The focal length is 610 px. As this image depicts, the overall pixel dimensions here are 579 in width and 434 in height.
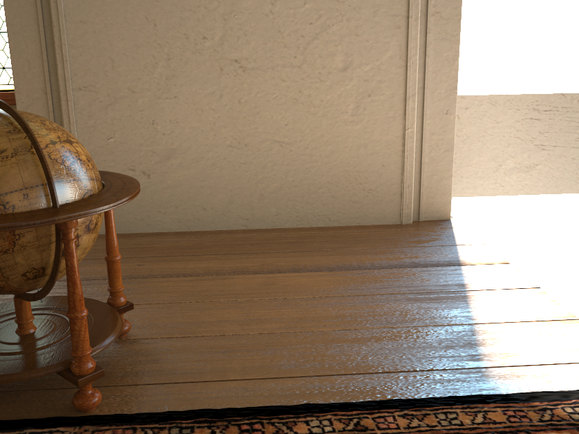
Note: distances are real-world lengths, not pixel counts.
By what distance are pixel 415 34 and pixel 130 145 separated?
2.75m

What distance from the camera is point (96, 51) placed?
533 cm

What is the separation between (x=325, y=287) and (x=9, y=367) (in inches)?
86.6

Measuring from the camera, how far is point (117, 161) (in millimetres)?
5588

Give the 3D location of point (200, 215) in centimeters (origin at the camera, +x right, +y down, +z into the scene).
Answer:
(-84, -2, 577)

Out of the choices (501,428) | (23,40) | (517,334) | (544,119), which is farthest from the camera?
(544,119)

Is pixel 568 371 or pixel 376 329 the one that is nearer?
pixel 568 371

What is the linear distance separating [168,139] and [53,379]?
284cm

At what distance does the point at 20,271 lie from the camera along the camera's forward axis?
2.77m

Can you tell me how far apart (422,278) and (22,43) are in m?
3.95

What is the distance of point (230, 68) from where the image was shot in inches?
214

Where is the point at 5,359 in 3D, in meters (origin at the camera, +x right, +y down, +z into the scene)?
(-1.35, 0.68, 2.91)

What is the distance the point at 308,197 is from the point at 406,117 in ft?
3.86

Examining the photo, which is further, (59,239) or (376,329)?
(376,329)

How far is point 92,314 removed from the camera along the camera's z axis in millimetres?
3398

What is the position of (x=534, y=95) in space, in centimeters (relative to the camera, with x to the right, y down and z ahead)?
(268, -133, 671)

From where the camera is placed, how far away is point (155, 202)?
5.71 meters

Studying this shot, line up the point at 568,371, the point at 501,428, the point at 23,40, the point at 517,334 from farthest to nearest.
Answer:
1. the point at 23,40
2. the point at 517,334
3. the point at 568,371
4. the point at 501,428

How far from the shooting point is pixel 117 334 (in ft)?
10.5

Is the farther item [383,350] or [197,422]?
[383,350]

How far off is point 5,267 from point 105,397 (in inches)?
32.0

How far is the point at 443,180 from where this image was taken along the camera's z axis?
5942 millimetres

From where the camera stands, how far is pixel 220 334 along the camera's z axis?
3670 millimetres
